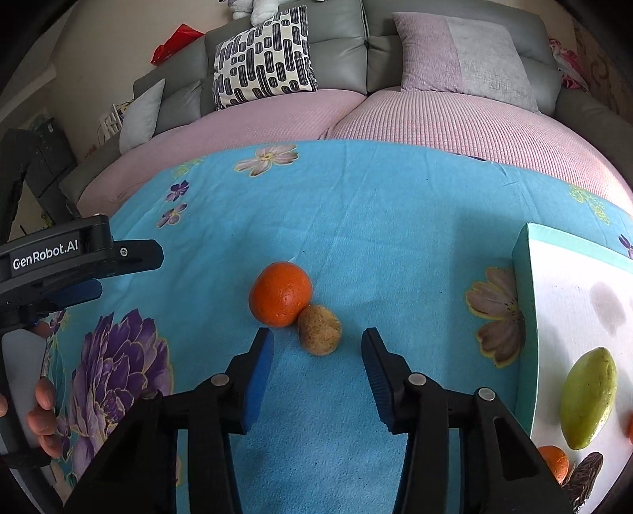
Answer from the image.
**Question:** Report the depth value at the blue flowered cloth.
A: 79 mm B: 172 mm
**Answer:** B

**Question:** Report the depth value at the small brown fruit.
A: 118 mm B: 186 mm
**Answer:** A

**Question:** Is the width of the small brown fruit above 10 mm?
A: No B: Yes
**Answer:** B

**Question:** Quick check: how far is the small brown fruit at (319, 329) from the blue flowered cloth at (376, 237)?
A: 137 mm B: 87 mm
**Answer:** B

